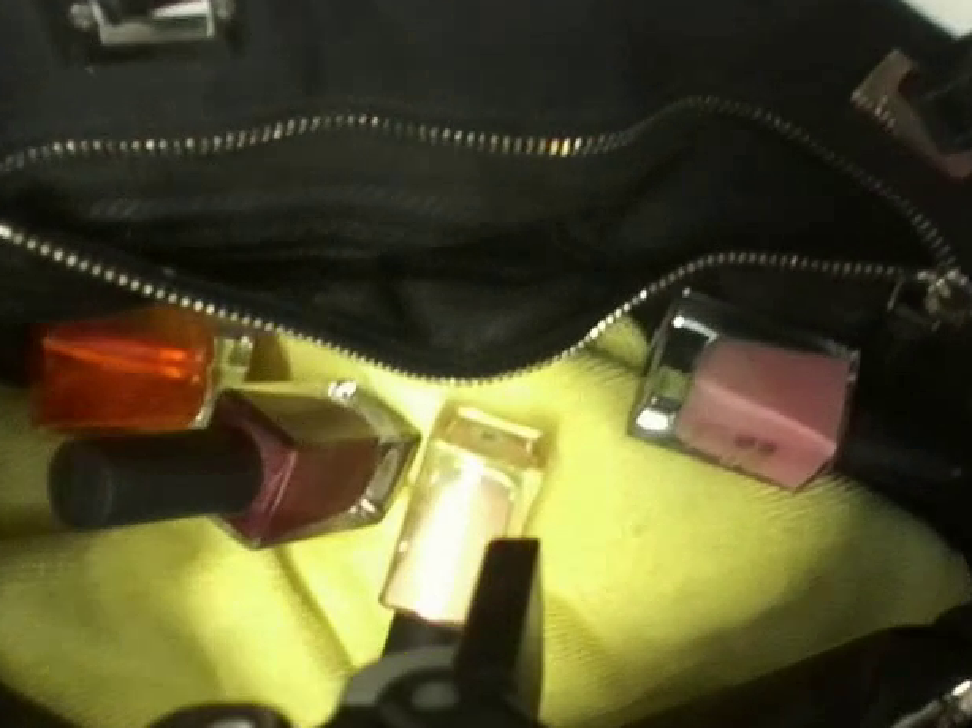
For someone behind the camera facing the same way, is the dark red bottle near [315, 464] on their left-hand side?
A. no B. yes
Answer:
B
If things can only be pushed leftward in the camera's view, which of the dark red bottle near [315, 464] or the orange bottle near [122, 374] should be pushed to widen the gap between them?
A. the orange bottle B. the dark red bottle
Answer:
A
If the image centre were the origin and the x-axis pointed left, would the pink bottle near [766, 402]'s x value be negative or positive?
A. negative B. positive
Answer:
A
After rotating the image 180 degrees, does the orange bottle near [122, 374] appear to the left of the peach bottle near [458, 524]?
A. yes B. no
Answer:
B
